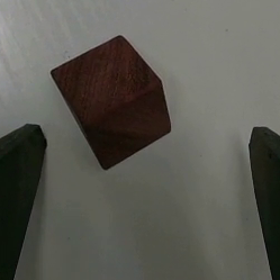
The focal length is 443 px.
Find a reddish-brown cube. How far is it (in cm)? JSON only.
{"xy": [112, 100], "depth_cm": 14.7}
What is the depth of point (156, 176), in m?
0.16
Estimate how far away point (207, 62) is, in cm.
17.2
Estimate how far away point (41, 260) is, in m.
0.15
